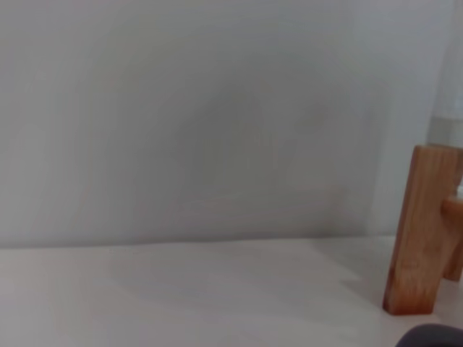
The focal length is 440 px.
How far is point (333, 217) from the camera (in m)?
0.572
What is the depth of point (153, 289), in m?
0.359
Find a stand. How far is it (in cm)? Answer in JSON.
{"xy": [423, 228], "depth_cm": 35.3}
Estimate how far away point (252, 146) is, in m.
0.499
